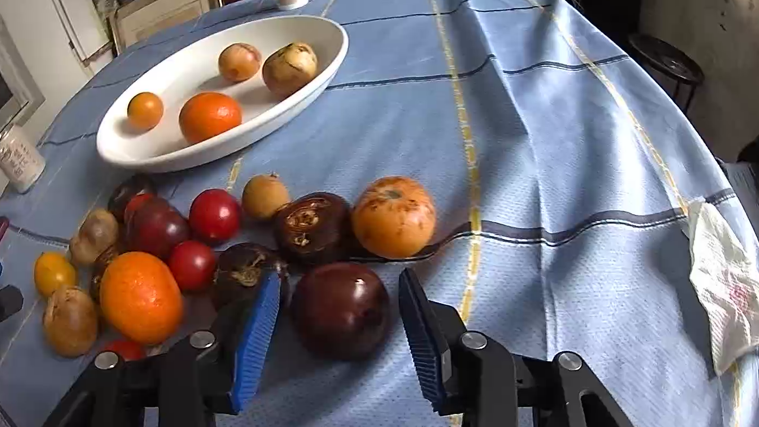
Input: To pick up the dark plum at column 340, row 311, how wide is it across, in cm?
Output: 3.8
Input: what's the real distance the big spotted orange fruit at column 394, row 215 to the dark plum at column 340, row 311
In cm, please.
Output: 4.8
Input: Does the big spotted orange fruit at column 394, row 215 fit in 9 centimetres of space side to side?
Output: yes
